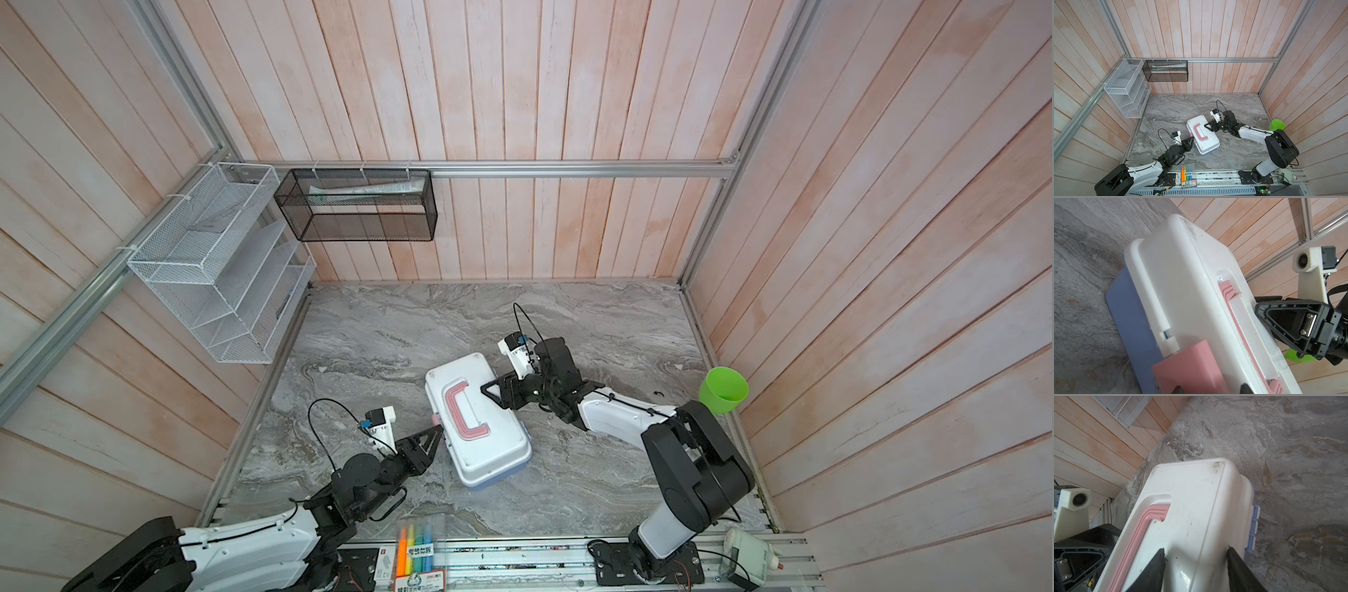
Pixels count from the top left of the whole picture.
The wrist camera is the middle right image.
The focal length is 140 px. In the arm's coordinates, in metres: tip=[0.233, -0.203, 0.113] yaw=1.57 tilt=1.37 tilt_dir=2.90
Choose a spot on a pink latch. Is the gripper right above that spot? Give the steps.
Pink latch: pixel (1194, 378)
Going straight down, the gripper lands at: (1210, 393)
Error right in the image ≈ -0.011 m
Error up in the image ≈ 0.007 m
Image right, in the arm's axes = (cos(yaw), sin(yaw)) = (cos(1.57), sin(1.57)) = (0.001, 1.000)
Image up, in the arm's axes = (-sin(yaw), cos(yaw)) = (-1.000, 0.001)
Move = error right × image right + error up × image up = -0.011 × (0.001, 1.000) + 0.007 × (-1.000, 0.001) = (-0.007, -0.011) m
New position = tip + move = (0.233, -0.203) + (-0.007, -0.011) = (0.226, -0.214) m
Distance to move = √((-0.007)² + (-0.011)²) = 0.013 m
Lined up (within 0.02 m)? 0.013 < 0.02, so yes
